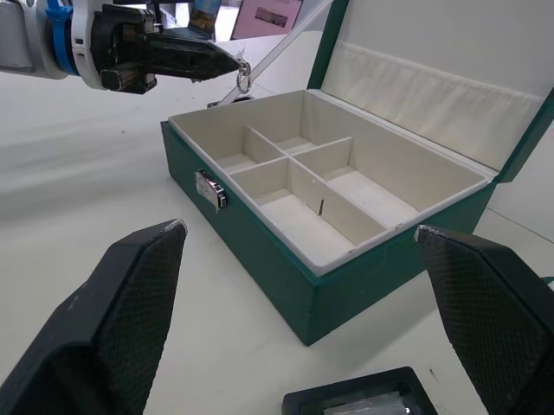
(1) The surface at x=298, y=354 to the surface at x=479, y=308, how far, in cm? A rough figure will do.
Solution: 14
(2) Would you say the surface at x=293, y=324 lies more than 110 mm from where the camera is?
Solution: yes
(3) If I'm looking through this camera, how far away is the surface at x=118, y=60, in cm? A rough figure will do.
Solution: 26
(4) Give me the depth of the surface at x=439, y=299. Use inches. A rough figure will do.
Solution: 4
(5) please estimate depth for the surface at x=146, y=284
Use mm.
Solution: 72
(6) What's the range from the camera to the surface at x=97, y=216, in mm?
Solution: 286
